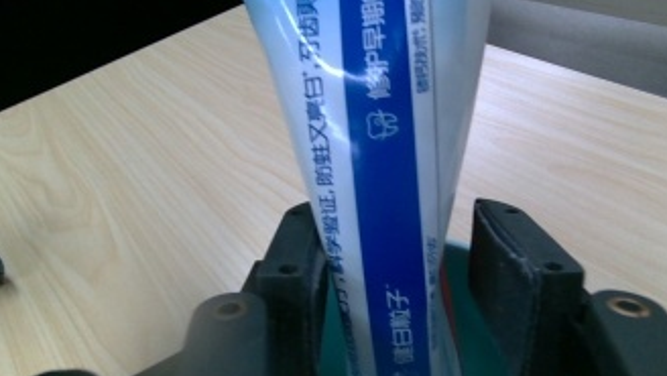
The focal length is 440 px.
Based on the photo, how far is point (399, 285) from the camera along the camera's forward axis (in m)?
0.078

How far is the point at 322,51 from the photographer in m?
0.069

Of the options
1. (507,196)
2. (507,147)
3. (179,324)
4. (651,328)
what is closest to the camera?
(651,328)

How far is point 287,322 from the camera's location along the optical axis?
2.90 inches

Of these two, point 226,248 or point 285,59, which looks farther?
point 226,248

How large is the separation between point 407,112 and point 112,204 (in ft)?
0.988

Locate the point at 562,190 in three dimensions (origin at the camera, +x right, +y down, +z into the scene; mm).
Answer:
(136, 1, 254)

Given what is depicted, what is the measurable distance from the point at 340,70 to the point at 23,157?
414 millimetres

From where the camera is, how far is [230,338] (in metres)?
0.061

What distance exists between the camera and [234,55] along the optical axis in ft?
1.512

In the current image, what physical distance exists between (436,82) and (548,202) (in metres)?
0.211

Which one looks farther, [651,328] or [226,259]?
[226,259]

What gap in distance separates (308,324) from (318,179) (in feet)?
0.080

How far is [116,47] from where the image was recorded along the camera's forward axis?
0.724 m

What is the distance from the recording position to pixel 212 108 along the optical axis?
0.391m

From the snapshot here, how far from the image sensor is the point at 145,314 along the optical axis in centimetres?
24.5

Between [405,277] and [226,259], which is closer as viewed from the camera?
[405,277]

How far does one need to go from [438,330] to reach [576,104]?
0.942ft

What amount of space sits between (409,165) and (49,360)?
0.808 ft

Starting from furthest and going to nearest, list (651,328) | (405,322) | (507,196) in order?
(507,196) → (405,322) → (651,328)

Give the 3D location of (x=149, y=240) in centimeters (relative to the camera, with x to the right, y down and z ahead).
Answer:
(-11.6, 3.4, 28.7)

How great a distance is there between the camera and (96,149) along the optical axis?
0.377 m

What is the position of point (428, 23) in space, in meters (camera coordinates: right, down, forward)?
(0.014, -0.025, 0.067)
